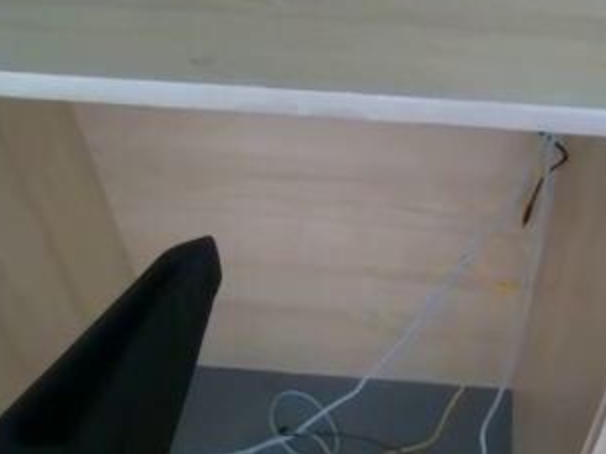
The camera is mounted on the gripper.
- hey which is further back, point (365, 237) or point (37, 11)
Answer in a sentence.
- Point (365, 237) is further.
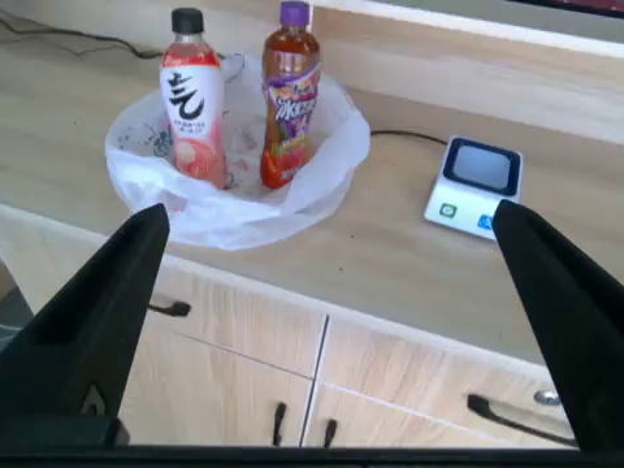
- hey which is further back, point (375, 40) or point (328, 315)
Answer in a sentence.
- Point (375, 40) is further.
